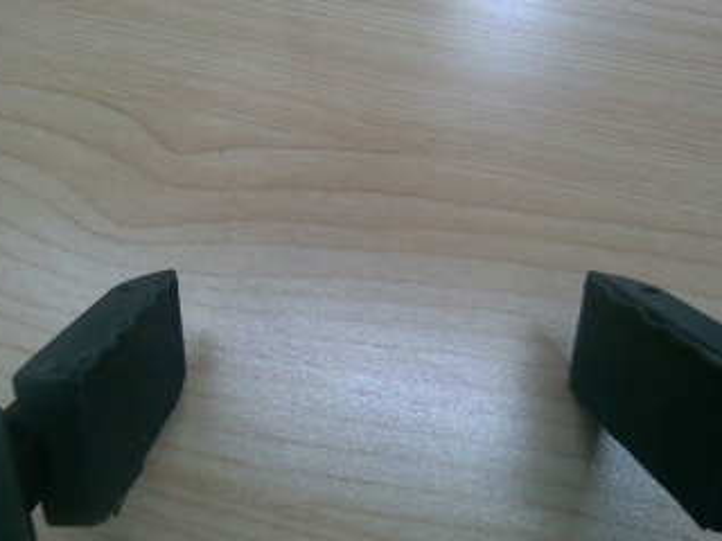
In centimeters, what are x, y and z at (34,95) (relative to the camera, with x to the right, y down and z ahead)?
(-9.5, -5.1, 13.6)

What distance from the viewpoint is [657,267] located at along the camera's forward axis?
0.392 feet

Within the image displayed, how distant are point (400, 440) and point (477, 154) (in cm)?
7.7

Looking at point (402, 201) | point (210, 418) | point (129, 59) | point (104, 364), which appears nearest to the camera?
point (104, 364)

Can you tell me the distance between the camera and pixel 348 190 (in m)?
0.12

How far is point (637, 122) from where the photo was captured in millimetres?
140

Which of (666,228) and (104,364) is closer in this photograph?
(104,364)

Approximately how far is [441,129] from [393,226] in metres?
0.04

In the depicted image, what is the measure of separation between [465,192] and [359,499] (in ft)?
0.25

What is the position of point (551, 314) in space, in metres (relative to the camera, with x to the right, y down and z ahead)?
(0.042, 0.010, 0.112)

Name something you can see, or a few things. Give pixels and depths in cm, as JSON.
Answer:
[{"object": "bench", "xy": [344, 147], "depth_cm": 13.2}]

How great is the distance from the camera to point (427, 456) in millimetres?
96

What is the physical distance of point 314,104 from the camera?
138 mm

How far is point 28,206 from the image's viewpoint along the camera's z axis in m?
0.12

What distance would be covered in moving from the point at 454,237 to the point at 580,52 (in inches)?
3.16

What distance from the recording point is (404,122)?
136mm

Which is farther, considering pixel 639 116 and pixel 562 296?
pixel 639 116

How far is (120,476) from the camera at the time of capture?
0.07 m
